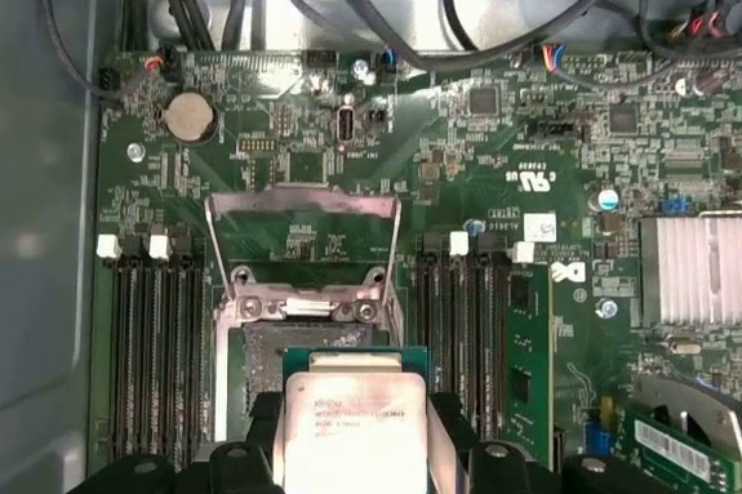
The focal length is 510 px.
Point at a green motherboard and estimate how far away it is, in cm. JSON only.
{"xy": [519, 161], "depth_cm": 21.2}
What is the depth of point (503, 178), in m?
0.212
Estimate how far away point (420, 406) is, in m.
0.152
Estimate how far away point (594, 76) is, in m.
0.214
